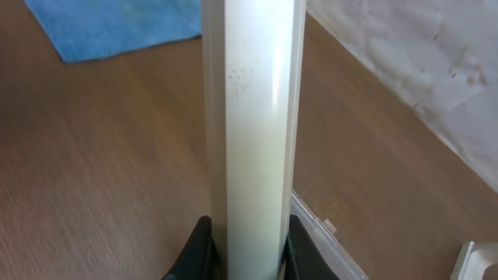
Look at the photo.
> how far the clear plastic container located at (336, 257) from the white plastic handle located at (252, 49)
272 mm
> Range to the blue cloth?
313 mm
